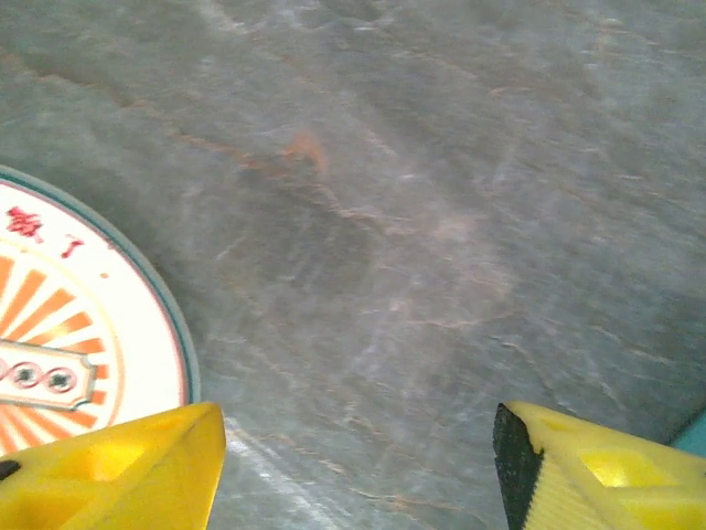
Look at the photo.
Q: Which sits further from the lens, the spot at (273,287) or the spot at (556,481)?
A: the spot at (273,287)
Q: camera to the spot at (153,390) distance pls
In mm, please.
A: 179 mm
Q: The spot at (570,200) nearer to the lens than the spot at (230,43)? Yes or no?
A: no
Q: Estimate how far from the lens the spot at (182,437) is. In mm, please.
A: 80 mm
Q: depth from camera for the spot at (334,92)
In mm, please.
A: 177 mm
